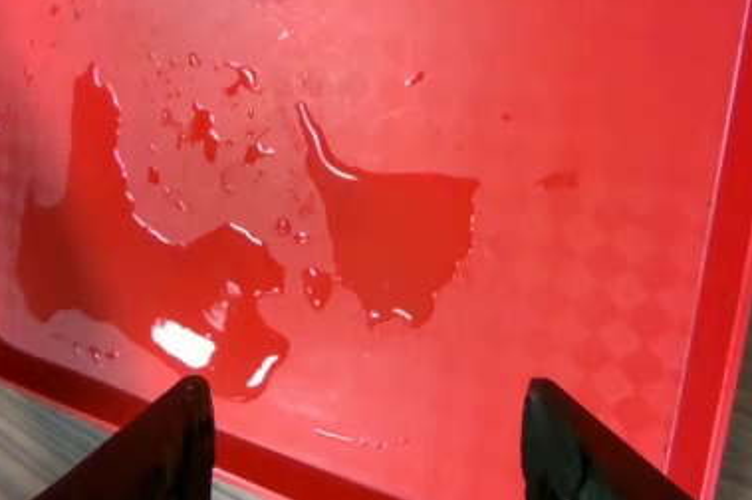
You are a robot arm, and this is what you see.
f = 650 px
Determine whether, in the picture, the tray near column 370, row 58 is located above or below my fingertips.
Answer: Above.
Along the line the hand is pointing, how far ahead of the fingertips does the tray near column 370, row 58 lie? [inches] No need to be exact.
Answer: ~7 in.
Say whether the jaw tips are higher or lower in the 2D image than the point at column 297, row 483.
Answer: Higher.
